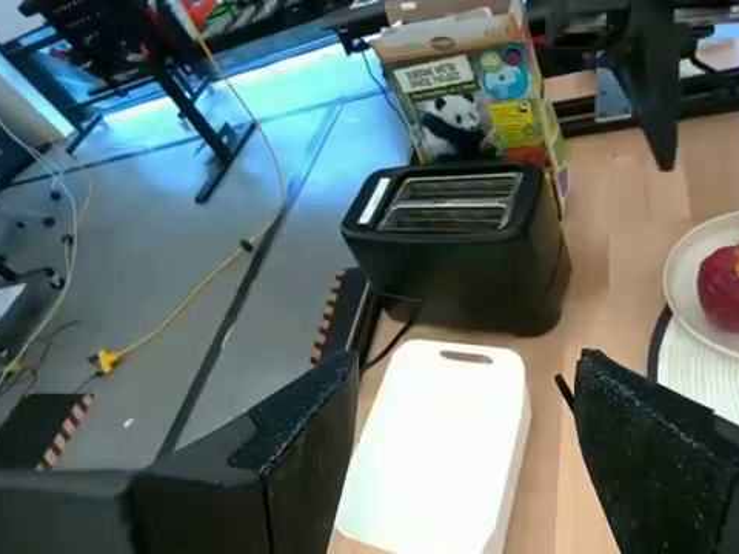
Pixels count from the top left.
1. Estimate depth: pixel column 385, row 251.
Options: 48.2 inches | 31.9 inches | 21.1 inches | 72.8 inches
21.1 inches
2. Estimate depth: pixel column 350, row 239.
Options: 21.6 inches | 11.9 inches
21.6 inches
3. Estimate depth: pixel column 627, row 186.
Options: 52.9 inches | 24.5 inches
24.5 inches
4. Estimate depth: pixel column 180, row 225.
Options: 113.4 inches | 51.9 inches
113.4 inches
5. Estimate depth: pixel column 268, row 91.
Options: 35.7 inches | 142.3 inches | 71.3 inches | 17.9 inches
142.3 inches
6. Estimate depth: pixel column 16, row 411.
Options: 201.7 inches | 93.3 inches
93.3 inches
